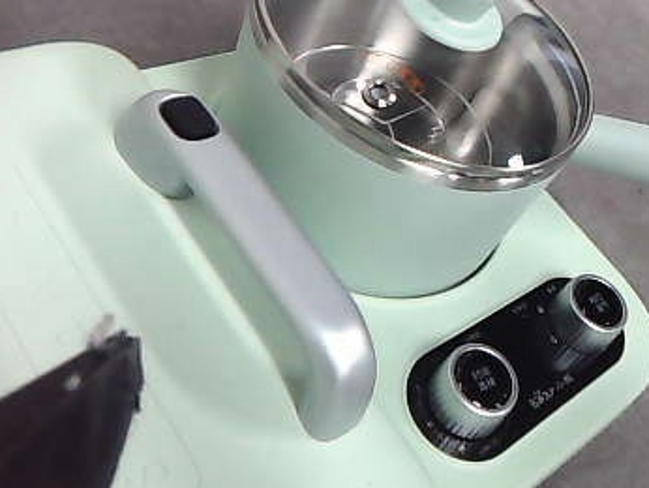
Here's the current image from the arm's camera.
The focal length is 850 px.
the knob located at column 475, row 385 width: 3cm
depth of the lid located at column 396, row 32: 36cm
